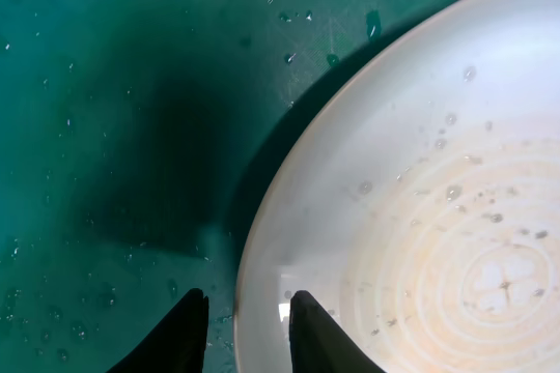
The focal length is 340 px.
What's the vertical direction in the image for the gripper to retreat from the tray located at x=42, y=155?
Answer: Down.
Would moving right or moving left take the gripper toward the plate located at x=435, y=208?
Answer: Right.
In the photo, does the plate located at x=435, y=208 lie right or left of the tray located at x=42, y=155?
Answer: Right.
